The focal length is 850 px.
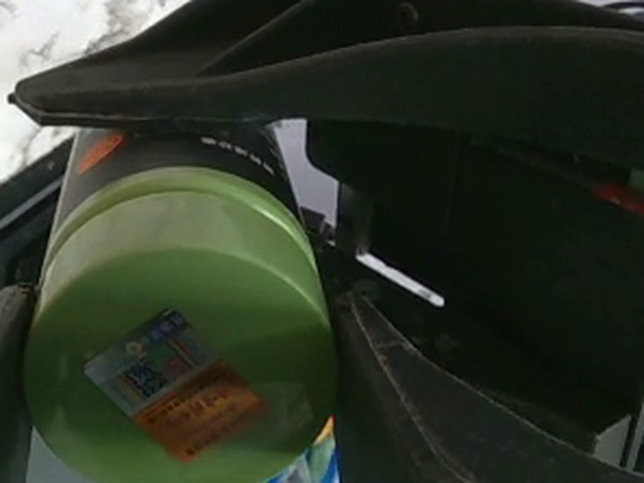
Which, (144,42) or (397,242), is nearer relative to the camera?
(144,42)

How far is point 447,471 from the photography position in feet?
0.246

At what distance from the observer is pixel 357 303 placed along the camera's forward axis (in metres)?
0.130

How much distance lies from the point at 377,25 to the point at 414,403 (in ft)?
0.363

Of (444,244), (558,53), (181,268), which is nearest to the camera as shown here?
(181,268)

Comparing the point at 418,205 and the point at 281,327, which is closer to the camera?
the point at 281,327

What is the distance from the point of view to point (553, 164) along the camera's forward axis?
0.175 meters

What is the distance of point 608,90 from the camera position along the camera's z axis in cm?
14.2

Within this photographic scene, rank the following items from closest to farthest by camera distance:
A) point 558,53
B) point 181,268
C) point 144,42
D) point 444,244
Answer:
point 181,268, point 558,53, point 144,42, point 444,244

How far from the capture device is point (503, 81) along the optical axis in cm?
14.9

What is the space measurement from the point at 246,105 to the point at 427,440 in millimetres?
88

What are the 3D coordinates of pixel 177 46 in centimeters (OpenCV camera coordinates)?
(-3.0, -4.1, 17.6)

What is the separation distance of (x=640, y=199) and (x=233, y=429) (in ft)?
0.285

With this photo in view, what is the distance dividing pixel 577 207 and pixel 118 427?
0.097 metres

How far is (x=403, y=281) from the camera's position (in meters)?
0.228

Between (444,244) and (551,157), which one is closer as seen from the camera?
(551,157)

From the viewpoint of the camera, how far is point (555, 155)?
176 mm

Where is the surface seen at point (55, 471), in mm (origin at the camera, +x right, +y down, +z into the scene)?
(-183, 157, 575)

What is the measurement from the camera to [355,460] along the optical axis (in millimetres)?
124

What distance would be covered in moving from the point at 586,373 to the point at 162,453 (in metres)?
0.092

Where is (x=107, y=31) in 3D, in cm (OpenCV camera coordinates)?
(-13.2, -12.9, 50.8)

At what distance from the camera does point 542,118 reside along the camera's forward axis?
5.87 inches
